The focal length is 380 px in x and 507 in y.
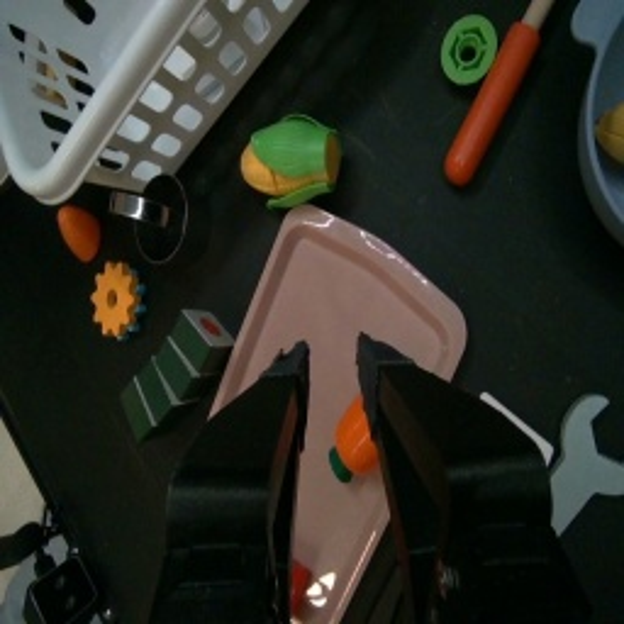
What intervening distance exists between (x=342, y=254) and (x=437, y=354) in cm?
9.0

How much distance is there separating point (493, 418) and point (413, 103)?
9.34 inches

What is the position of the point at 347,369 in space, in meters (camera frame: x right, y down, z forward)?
(0.025, 0.034, 0.293)

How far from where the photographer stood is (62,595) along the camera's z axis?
1.221 ft

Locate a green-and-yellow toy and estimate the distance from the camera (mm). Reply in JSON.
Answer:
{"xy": [291, 162], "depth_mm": 277}

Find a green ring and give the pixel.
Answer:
(471, 45)

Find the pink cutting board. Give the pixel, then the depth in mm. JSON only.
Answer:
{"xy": [369, 305], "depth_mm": 288}

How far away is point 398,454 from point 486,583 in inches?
2.03

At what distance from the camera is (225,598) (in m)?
0.07

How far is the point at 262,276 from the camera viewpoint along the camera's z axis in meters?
0.32

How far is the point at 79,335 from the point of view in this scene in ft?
1.39

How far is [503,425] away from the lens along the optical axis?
0.08m

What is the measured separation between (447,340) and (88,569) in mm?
401

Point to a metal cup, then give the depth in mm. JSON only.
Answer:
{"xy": [147, 215], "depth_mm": 297}

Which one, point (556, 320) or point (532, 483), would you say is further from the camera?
point (556, 320)

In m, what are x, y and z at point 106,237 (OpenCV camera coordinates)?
(-0.225, -0.059, 0.412)

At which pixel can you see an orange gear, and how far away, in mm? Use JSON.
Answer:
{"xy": [115, 298], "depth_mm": 392}

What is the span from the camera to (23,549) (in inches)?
15.96

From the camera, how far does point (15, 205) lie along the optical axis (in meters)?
0.48

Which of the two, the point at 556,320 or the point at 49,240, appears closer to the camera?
the point at 556,320

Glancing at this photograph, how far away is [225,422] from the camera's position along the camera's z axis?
88mm

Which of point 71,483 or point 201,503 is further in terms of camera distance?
point 71,483
